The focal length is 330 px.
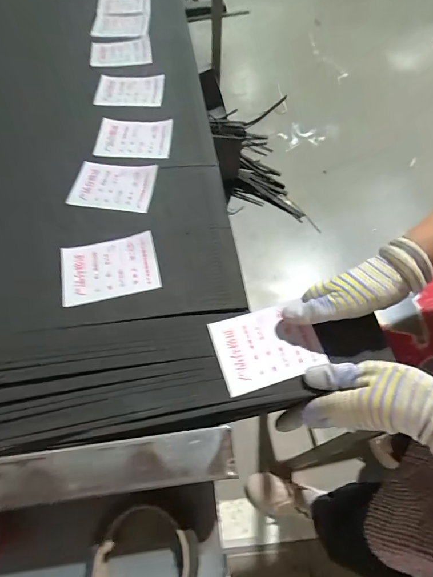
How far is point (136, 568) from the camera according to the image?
30.0 centimetres

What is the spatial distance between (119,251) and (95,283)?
0.155ft

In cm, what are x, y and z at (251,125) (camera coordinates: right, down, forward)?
(20.6, -97.2, 199.4)

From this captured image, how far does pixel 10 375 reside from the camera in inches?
12.84

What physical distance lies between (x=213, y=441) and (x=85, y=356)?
15.1 cm

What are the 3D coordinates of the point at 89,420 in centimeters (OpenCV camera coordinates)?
(-11.4, 11.8, 30.1)

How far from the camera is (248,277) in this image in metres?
1.503

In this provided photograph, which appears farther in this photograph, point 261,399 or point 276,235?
point 276,235

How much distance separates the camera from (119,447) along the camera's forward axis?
0.898 feet

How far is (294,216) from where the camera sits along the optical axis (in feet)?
5.564

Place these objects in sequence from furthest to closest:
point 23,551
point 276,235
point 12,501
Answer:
point 276,235, point 23,551, point 12,501

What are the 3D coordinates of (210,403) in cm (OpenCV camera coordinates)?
(-0.6, 10.7, 31.1)

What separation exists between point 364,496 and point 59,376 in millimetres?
844

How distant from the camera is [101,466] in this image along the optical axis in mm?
267

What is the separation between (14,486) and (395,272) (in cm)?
36.8

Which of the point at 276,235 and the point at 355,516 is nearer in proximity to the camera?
the point at 355,516

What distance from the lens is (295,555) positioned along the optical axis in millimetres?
1024

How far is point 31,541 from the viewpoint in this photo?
0.299 m

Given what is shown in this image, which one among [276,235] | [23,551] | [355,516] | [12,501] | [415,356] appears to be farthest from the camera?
[276,235]

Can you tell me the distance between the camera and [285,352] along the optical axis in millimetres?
341

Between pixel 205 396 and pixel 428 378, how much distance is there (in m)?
0.193

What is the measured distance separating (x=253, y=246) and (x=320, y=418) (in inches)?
50.53

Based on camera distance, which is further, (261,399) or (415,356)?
(415,356)
